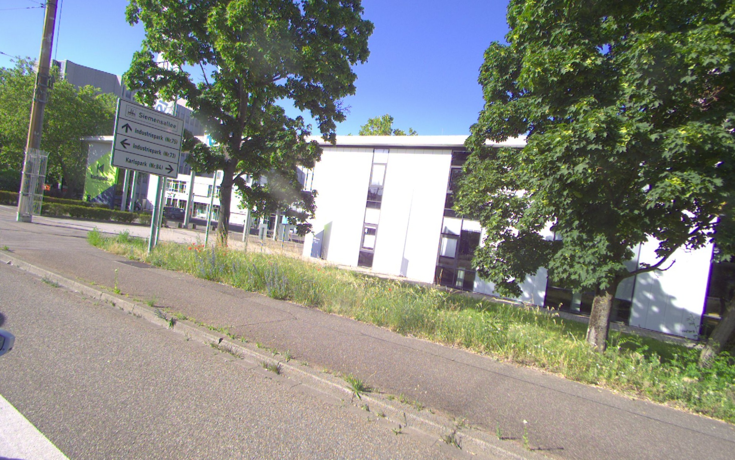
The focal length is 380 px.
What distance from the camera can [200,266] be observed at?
8.98 m

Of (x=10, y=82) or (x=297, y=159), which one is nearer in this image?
(x=297, y=159)

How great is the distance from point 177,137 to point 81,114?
1766 inches

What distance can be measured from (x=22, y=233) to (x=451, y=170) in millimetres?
19773

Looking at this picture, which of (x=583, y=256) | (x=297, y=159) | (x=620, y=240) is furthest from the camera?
(x=297, y=159)

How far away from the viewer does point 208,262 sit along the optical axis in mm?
8944

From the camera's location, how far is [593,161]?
491cm

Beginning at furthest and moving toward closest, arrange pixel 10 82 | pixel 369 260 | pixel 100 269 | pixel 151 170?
pixel 10 82 → pixel 369 260 → pixel 151 170 → pixel 100 269

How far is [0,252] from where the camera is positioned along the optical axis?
28.9ft

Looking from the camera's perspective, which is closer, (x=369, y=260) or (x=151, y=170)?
(x=151, y=170)

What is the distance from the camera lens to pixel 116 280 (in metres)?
7.37

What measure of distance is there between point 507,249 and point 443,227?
12.6 m

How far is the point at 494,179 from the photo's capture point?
926cm

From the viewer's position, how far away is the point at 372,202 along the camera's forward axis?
29.9 metres

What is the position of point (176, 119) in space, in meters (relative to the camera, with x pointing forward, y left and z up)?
(11.50, 5.88, 3.53)

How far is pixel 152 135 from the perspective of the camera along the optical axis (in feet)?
36.1

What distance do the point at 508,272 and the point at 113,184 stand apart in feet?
163

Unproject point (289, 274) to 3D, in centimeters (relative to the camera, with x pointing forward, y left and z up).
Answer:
(852, 181, -75)

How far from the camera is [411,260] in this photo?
23.0m

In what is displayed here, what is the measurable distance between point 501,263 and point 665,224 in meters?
3.63

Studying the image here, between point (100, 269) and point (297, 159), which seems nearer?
point (100, 269)

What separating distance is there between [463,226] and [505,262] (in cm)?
1217

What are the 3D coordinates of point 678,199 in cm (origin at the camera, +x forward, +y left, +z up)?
(462, -378, 47)
